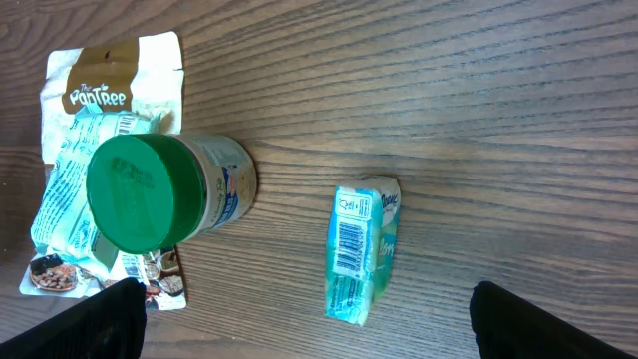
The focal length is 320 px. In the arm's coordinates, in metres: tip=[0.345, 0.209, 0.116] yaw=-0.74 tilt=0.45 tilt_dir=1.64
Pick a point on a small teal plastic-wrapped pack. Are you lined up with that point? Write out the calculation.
Small teal plastic-wrapped pack: pixel (361, 250)
Going straight down, the gripper lands at: (363, 231)
Gap right in the image ~ -0.001 m
Gap up in the image ~ -0.011 m
Image right, in the arm's axes = (cos(yaw), sin(yaw)) = (cos(-0.74), sin(-0.74)) = (0.738, -0.674)
Image up, in the arm's axes = (-sin(yaw), cos(yaw)) = (0.674, 0.738)
Move = gap right * image right + gap up * image up = -0.001 * (0.738, -0.674) + (-0.011) * (0.674, 0.738) = (-0.008, -0.007) m
Goal = tip + move = (0.345, 0.209) + (-0.008, -0.007) = (0.337, 0.202) m
Length of the move = sqrt((-0.008)**2 + (-0.007)**2) = 0.011 m
Lined up (within 0.02 m)? 0.011 < 0.02, so yes
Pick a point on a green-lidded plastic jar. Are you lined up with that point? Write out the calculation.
Green-lidded plastic jar: pixel (151, 194)
Going straight down, the gripper lands at: (363, 231)
Gap right in the image ~ -0.106 m
Gap up in the image ~ 0.017 m
Image right, in the arm's axes = (cos(yaw), sin(yaw)) = (cos(-0.74), sin(-0.74)) = (0.738, -0.674)
Image up, in the arm's axes = (-sin(yaw), cos(yaw)) = (0.674, 0.738)
Move = gap right * image right + gap up * image up = -0.106 * (0.738, -0.674) + 0.017 * (0.674, 0.738) = (-0.067, 0.084) m
Goal = tip + move = (0.345, 0.209) + (-0.067, 0.084) = (0.278, 0.293) m
Length of the move = sqrt((-0.067)**2 + 0.084**2) = 0.107 m
Lined up (within 0.02 m)? 0.107 >= 0.02, so no
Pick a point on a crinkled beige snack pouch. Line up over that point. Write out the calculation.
Crinkled beige snack pouch: pixel (111, 91)
Going straight down, the gripper lands at: (363, 231)
Gap right in the image ~ -0.219 m
Gap up in the image ~ 0.084 m
Image right, in the arm's axes = (cos(yaw), sin(yaw)) = (cos(-0.74), sin(-0.74)) = (0.738, -0.674)
Image up, in the arm's axes = (-sin(yaw), cos(yaw)) = (0.674, 0.738)
Move = gap right * image right + gap up * image up = -0.219 * (0.738, -0.674) + 0.084 * (0.674, 0.738) = (-0.105, 0.210) m
Goal = tip + move = (0.345, 0.209) + (-0.105, 0.210) = (0.240, 0.419) m
Length of the move = sqrt((-0.105)**2 + 0.210**2) = 0.235 m
Lined up before moving (within 0.02 m)? 0.235 >= 0.02, so no
